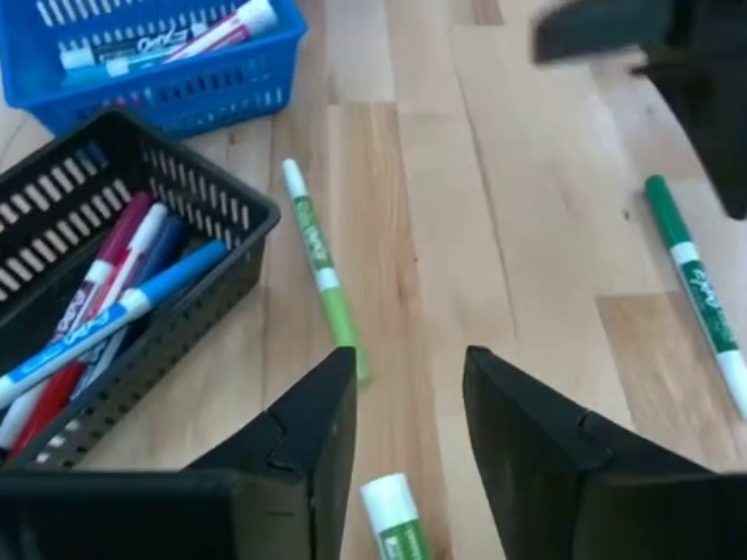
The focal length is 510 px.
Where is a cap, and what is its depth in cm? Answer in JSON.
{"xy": [386, 495], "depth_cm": 19.1}
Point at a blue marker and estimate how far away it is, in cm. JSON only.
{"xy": [157, 288], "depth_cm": 22.6}
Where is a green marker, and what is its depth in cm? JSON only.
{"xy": [704, 302], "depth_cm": 24.3}
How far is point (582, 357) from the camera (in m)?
0.237
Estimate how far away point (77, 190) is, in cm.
24.3
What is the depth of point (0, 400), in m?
0.190
